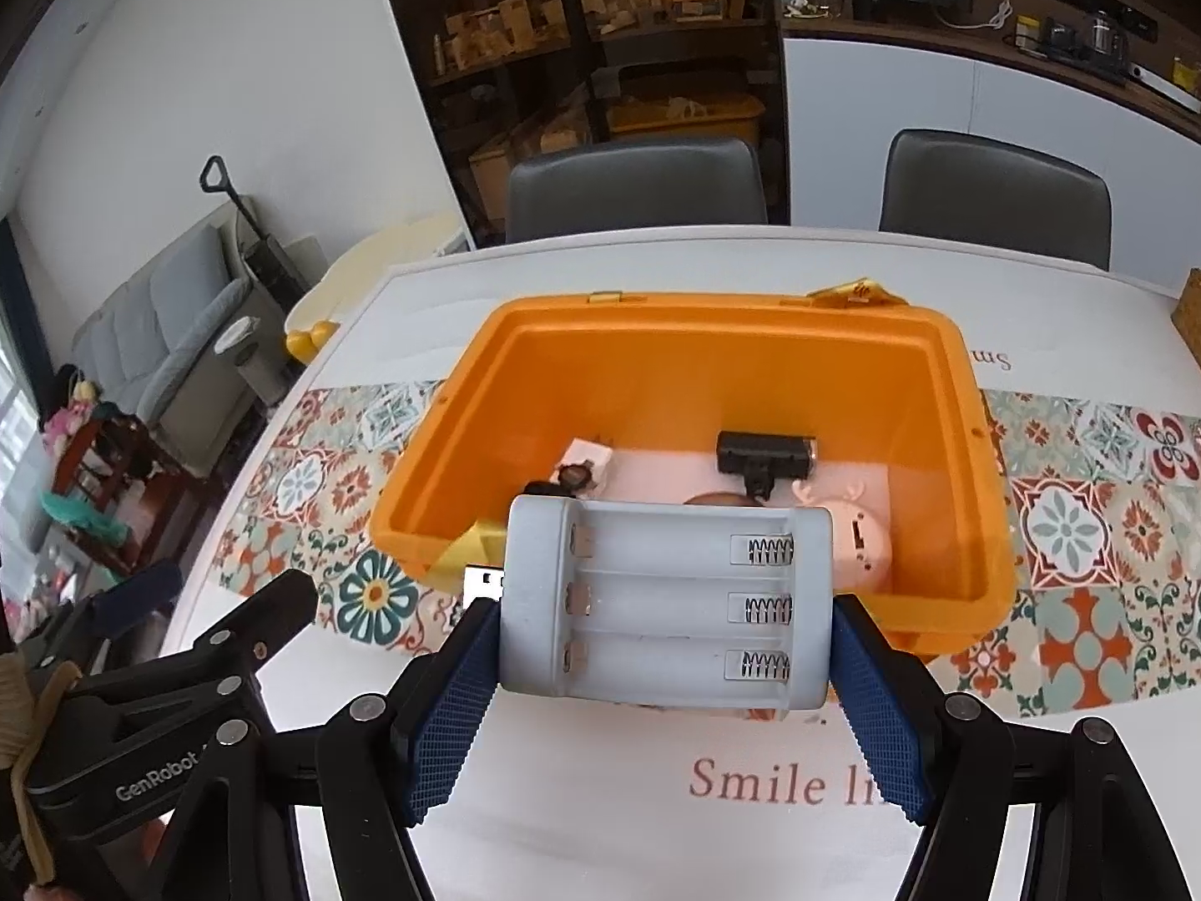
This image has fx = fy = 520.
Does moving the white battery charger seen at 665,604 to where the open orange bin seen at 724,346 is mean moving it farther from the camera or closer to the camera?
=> Farther
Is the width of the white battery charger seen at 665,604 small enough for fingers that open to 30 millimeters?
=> No
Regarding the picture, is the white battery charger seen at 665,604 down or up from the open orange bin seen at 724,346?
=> Down
